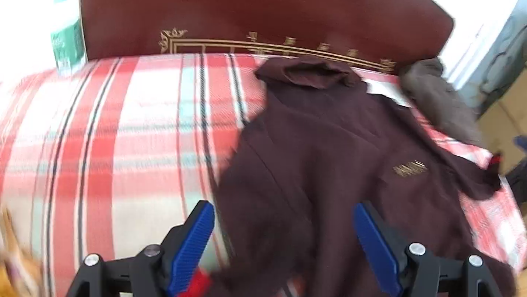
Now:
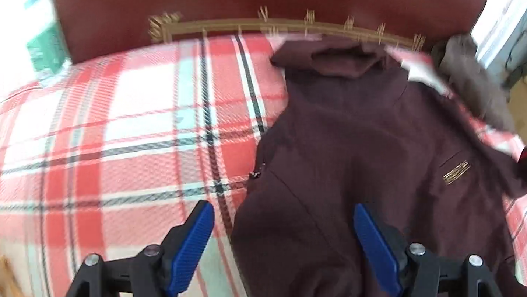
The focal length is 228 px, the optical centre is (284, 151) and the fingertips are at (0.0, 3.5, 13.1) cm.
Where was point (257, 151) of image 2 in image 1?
[240, 137]
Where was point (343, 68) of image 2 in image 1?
[311, 81]
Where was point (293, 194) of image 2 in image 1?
[265, 167]
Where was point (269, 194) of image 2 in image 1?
[246, 163]
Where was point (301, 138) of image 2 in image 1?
[274, 130]
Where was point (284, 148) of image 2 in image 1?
[261, 136]
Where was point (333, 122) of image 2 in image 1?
[300, 120]
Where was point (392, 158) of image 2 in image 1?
[348, 151]
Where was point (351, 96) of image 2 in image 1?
[316, 102]
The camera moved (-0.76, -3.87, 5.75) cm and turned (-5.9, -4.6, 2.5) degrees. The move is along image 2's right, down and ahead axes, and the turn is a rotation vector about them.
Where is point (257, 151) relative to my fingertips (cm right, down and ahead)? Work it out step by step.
Match in image 1: (240, 137)
Lens distortion: small
Without the rotation = (240, 137) rotated by (5.9, 4.6, -2.5) degrees = (257, 115)
Disparity in y = 115 - 151 = -36 px
Pixels from centre = 115 - 151 = -36 px
Depth = (focal length × move down - pixels from centre × move ahead) / disparity = (228 × (-3.87) - (-36) × 5.75) / (-36) = (-882.36 - (-207)) / (-36) = -675.36 / (-36) = 18.8 cm
Right of the camera = (x - centre x) × depth / focal length = (257 - 284) × 18.8 / 228 = -2.2 cm
Down from the camera = (y - centre y) × depth / focal length = (151 - 151) × 18.8 / 228 = 0.0 cm
Offset = (right, down, depth) - fingertips = (-2.2, 0.0, 18.8) - (0.0, 3.5, 13.1) = (-2.2, -3.5, 5.7) cm
Between the fingers? no
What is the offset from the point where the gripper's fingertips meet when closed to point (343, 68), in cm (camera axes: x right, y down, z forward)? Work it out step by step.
Match in image 1: (311, 81)
Lens distortion: too large to triangulate
Estimated depth ≈ 22.6 cm
Right of the camera ≈ 6.2 cm
Down from the camera ≈ -8.7 cm
Offset = (right, down, depth) - fingertips = (6.2, -8.7, 22.6) - (0.0, 3.5, 13.1) = (6.2, -12.2, 9.5) cm
Between the fingers? no
